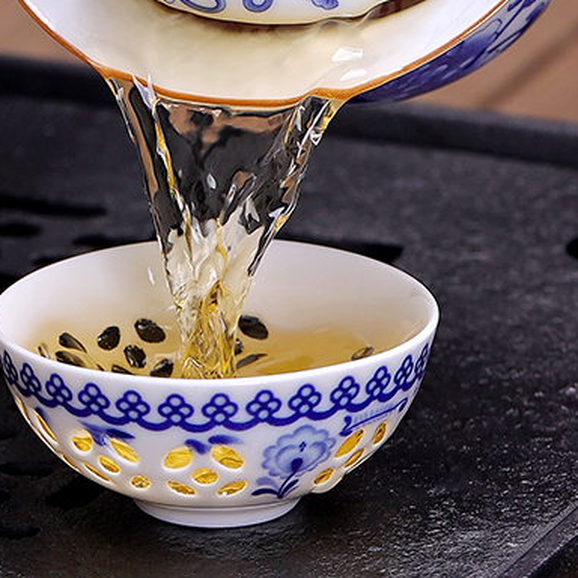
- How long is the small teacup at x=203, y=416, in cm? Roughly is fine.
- approx. 6 cm
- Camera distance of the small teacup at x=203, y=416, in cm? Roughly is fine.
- approx. 49 cm
